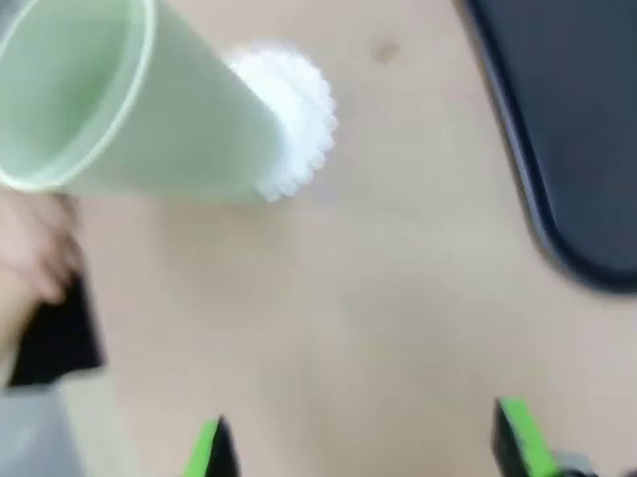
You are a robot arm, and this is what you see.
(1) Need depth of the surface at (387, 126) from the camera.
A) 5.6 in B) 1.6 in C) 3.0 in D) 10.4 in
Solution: D) 10.4 in
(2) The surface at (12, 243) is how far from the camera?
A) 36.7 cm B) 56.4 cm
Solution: A) 36.7 cm
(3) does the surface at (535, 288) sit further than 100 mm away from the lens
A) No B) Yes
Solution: B) Yes
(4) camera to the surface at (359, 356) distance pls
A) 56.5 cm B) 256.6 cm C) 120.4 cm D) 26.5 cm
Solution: D) 26.5 cm
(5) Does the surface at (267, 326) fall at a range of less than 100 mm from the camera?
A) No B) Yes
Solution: A) No
